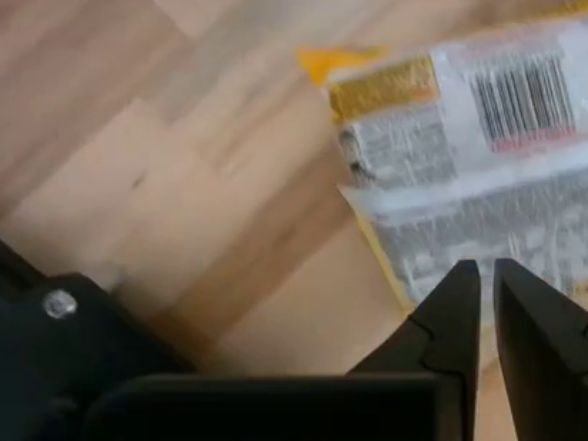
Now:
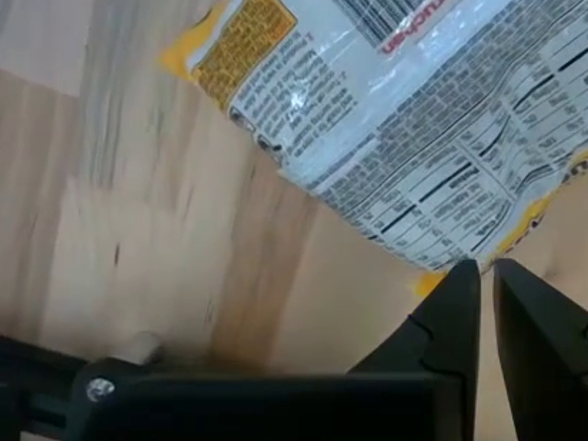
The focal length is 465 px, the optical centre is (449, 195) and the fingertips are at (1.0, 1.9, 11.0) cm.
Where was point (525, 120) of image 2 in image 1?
[558, 243]
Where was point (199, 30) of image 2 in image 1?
[355, 57]
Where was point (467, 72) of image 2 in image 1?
[545, 193]
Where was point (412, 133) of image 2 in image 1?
[483, 216]
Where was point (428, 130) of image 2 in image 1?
[496, 220]
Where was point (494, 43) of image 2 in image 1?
[572, 183]
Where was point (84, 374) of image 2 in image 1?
[46, 284]
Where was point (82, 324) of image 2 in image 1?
[55, 229]
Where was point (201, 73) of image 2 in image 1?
[339, 90]
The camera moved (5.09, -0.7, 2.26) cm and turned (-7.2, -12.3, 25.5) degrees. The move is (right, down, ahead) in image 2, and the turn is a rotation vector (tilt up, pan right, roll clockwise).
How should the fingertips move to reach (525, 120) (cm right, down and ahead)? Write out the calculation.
Same point in image 1: (558, 243)
Lens distortion: small
With the camera's turn undone = (558, 243) rotated by (7.2, 12.3, -25.5) degrees = (666, 109)
Shift in x = 666 - 525 = 141 px
Pixels from centre = 666 - 449 = 217 px
Depth = (focal length · move right - pixels from centre · move ahead) / shift = (465 · 5.09 - 217 · 2.26) / 141 = (2366.85 - 490.42) / 141 = 1876.43 / 141 = 13.3 cm
Right of the camera = (x - centre x) · depth / focal length = (525 - 449) · 13.3 / 465 = 2.2 cm
Down from the camera = (y - centre y) · depth / focal length = (120 - 195) · 13.3 / 465 = -2.1 cm
Offset = (right, down, depth) - fingertips = (2.2, -2.1, 13.3) - (1.0, 1.9, 11.0) = (1.2, -4.0, 2.3) cm
Would the fingertips close on that exact spot? no
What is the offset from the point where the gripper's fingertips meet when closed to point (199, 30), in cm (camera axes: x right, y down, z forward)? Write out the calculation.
Same point in image 1: (355, 57)
Lens distortion: small
With the camera's turn undone = (355, 57) rotated by (7.2, 12.3, -25.5) degrees = (388, 32)
Shift in x = 388 - 199 = 189 px
Pixels from centre = 388 - 449 = -61 px
Depth = (focal length · move right - pixels from centre · move ahead) / shift = (465 · 5.09 - (-61) · 2.26) / 189 = (2366.85 - (-137.86)) / 189 = 2504.71 / 189 = 13.3 cm
Right of the camera ≈ -7.3 cm
Down from the camera ≈ -4.8 cm
Offset = (right, down, depth) - fingertips = (-7.3, -4.8, 13.3) - (1.0, 1.9, 11.0) = (-8.3, -6.7, 2.3) cm
Would the fingertips close on that exact spot? no
